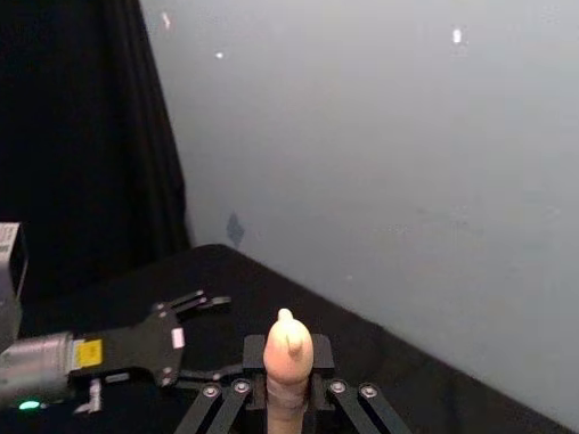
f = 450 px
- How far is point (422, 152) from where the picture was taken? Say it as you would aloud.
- four hundred seventy-five millimetres
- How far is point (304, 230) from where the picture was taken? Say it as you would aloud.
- six hundred eighty-six millimetres
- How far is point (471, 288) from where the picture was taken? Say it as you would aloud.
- four hundred seventy-nine millimetres
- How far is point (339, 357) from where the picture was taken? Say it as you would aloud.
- five hundred fifty-five millimetres
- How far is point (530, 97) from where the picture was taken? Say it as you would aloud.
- three hundred seventy-four millimetres
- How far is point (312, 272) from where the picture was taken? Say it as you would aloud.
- seven hundred four millimetres
